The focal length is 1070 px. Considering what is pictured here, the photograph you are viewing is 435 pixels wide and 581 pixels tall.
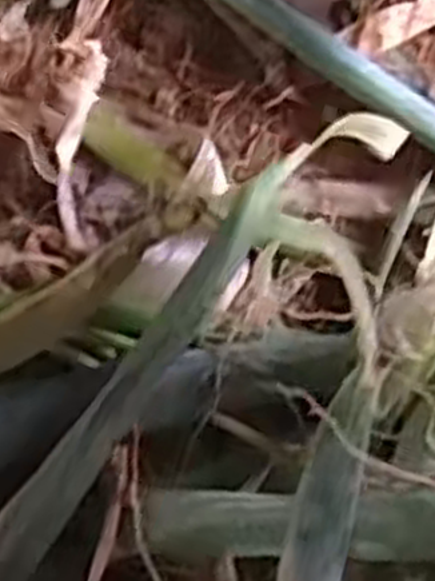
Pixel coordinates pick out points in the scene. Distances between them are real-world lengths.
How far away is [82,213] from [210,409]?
13.4cm

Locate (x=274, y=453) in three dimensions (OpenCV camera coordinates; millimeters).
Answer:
(26, 75, 515)

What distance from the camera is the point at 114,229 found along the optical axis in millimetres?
591

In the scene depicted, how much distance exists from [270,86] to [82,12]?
0.397ft

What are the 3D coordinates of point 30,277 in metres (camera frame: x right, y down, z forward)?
(-0.098, -0.007, 0.559)

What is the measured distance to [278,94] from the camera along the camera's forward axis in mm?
607

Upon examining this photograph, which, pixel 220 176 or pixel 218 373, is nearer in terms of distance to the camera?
pixel 218 373

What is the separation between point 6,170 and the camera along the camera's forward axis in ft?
1.96

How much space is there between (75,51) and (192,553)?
267 mm

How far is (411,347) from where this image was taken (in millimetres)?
495

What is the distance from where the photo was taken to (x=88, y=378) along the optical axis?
0.55m

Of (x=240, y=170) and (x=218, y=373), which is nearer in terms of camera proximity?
(x=218, y=373)

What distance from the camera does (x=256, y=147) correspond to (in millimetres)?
610

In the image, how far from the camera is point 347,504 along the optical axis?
16.59 inches

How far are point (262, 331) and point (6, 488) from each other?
151 millimetres

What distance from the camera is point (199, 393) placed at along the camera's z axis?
1.792 ft

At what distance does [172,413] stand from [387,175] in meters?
0.18

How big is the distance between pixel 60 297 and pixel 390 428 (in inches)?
6.95

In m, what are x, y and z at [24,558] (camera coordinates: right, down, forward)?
(-0.092, 0.126, 0.526)

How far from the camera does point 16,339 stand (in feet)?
1.81
